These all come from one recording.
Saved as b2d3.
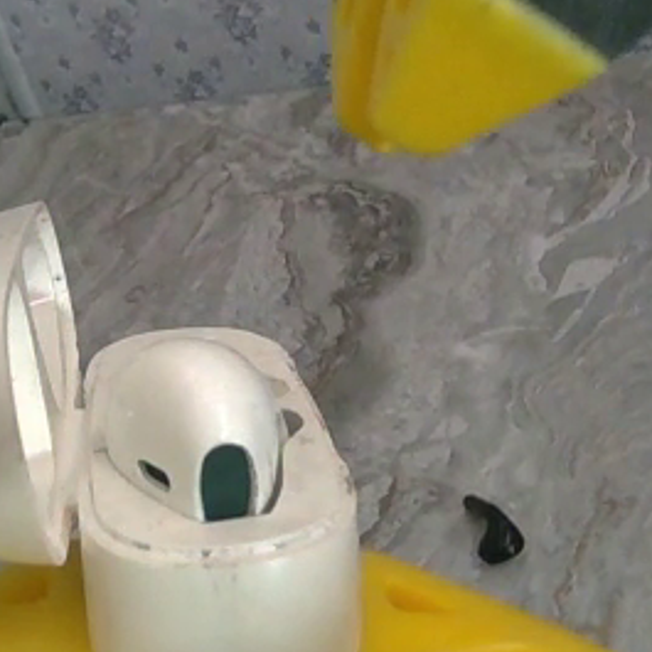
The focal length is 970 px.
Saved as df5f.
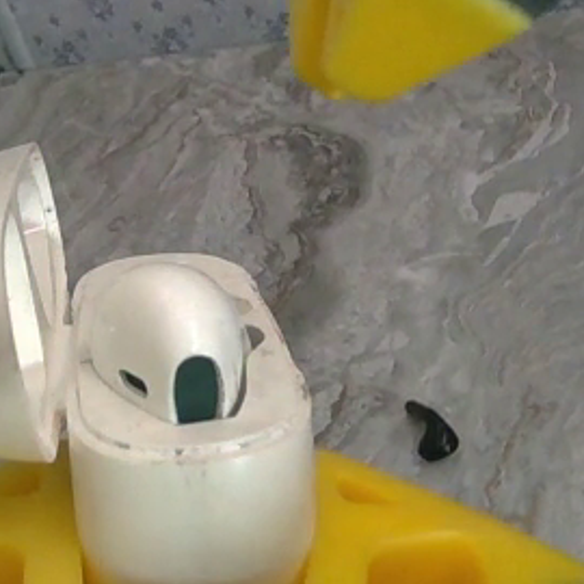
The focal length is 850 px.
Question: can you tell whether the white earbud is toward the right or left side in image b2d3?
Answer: left

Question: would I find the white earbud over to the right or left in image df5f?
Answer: left

